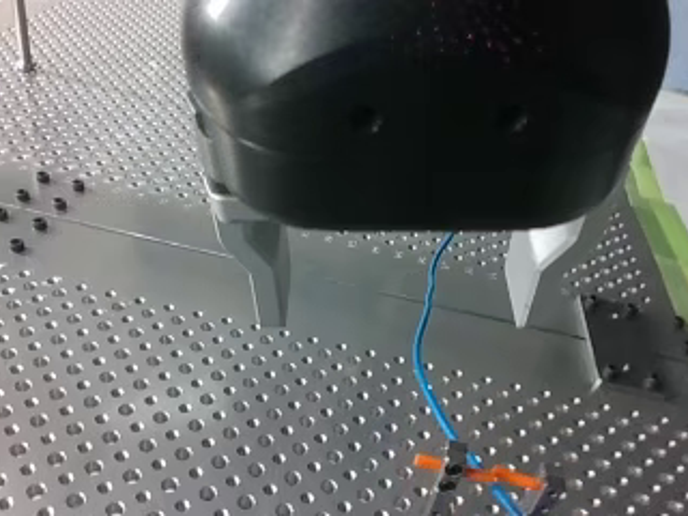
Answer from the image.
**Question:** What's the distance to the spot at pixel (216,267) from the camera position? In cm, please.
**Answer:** 48.6

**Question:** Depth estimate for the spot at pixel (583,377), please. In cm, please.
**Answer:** 45.4

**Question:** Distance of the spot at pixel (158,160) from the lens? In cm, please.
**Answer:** 59.8

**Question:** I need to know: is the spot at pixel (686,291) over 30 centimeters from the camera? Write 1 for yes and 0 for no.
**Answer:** 1

